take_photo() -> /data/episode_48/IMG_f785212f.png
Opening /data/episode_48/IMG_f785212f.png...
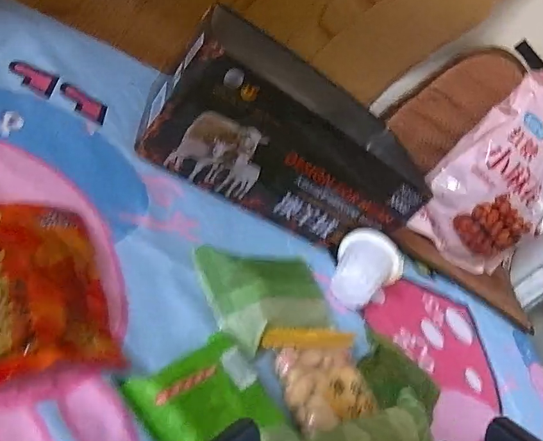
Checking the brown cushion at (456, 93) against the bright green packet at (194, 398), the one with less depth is the bright green packet.
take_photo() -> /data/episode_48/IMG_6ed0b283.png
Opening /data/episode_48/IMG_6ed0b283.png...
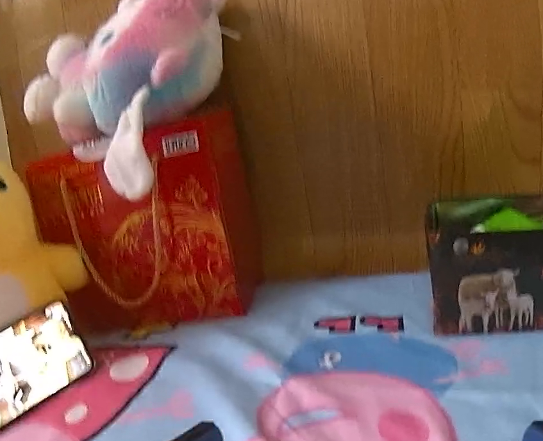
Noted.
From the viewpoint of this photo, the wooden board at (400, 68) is 452 millimeters away.
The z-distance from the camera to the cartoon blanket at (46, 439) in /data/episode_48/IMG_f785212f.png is 138 millimeters.
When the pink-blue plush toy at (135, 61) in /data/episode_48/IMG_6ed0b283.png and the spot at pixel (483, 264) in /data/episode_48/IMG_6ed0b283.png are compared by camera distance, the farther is the pink-blue plush toy at (135, 61) in /data/episode_48/IMG_6ed0b283.png.
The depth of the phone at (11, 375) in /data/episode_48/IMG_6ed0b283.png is 355 millimeters.
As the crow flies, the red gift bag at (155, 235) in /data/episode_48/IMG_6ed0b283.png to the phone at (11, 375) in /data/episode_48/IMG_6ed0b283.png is 179 millimeters.
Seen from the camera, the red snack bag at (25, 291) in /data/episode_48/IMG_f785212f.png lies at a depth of 160 millimeters.
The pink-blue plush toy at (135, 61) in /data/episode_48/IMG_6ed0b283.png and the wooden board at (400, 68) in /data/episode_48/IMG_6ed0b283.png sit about 249 millimeters from each other.
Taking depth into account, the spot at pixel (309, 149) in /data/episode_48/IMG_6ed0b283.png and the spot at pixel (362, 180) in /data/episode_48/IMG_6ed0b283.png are 63 millimeters apart.
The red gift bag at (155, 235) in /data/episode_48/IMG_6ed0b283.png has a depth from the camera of 419 millimeters.
